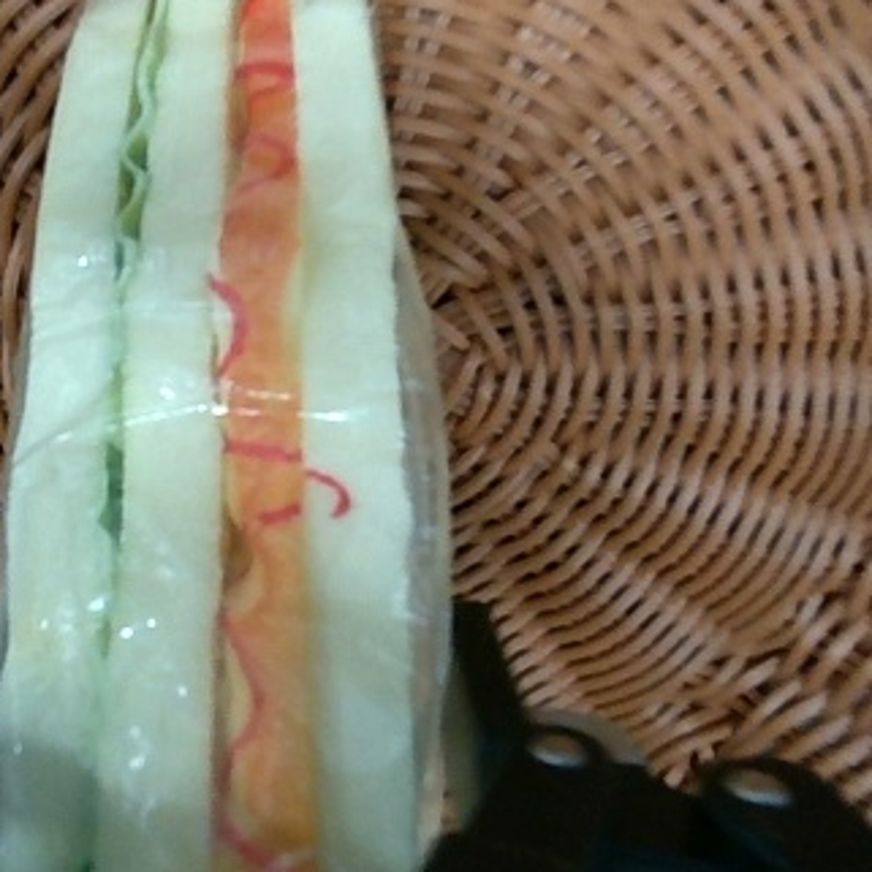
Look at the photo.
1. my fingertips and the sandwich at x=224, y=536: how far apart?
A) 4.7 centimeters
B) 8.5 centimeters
A
